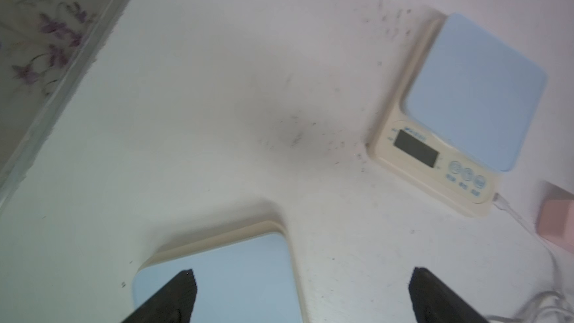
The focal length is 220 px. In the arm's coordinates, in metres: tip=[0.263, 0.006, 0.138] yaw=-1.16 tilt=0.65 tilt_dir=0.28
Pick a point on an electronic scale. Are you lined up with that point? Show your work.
Electronic scale: at (461, 104)
Going straight down, the gripper lands at: (292, 233)
Offset right in the picture ≈ 0.170 m
Offset up in the picture ≈ 0.121 m
Picture right, in the arm's axes = (cos(yaw), sin(yaw)) = (cos(-1.16), sin(-1.16)) = (0.399, -0.917)
Picture up, in the arm's axes = (-sin(yaw), cos(yaw)) = (0.917, 0.399)
Move = offset right · picture right + offset up · picture up = 0.170 · (0.399, -0.917) + 0.121 · (0.917, 0.399) = (0.179, -0.108) m
Target = tip + move = (0.263, 0.006) + (0.179, -0.108) = (0.442, -0.102) m
Length of the move = √(0.179² + (-0.108)²) = 0.209 m
Lined up (within 0.02 m)? 0.209 ≥ 0.02, so no
